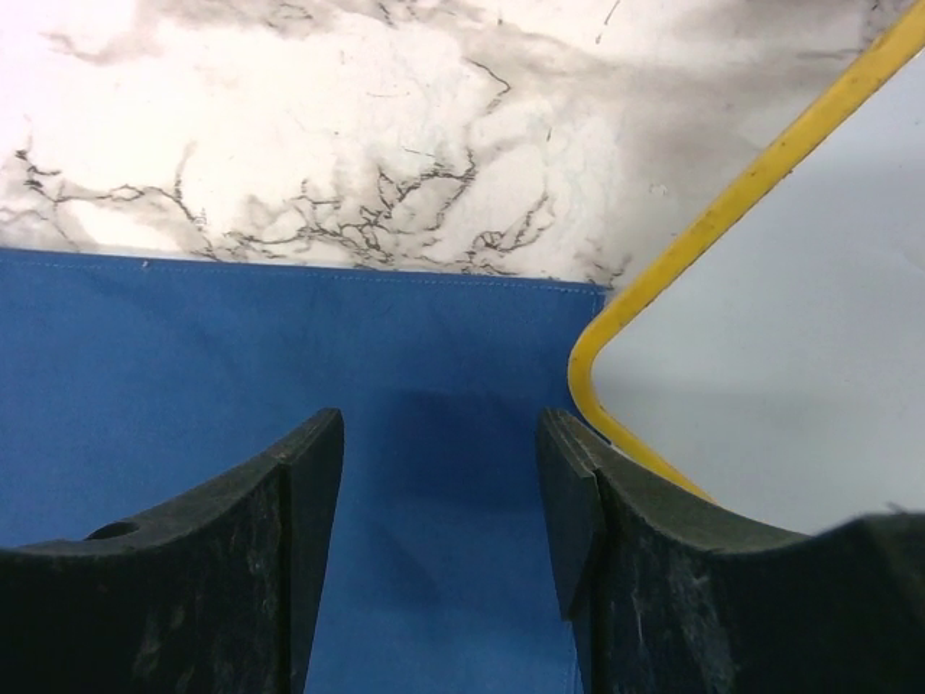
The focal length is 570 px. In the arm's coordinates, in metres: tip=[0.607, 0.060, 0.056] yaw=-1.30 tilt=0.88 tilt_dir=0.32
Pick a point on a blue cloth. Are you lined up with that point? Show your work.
Blue cloth: pixel (149, 375)
Going straight down, the gripper lands at: (446, 409)
Offset right in the picture ≈ -0.091 m
Offset up in the picture ≈ 0.011 m
Picture right, in the arm's axes = (cos(yaw), sin(yaw)) = (cos(-1.30), sin(-1.30)) = (0.267, -0.964)
Picture up, in the arm's axes = (-sin(yaw), cos(yaw)) = (0.964, 0.267)
Move = offset right × picture right + offset up × picture up = -0.091 × (0.267, -0.964) + 0.011 × (0.964, 0.267) = (-0.014, 0.091) m
Target = tip + move = (0.607, 0.060) + (-0.014, 0.091) = (0.593, 0.151) m
Length of the move = √((-0.014)² + 0.091²) = 0.092 m
Lined up (within 0.02 m)? 0.092 ≥ 0.02, so no
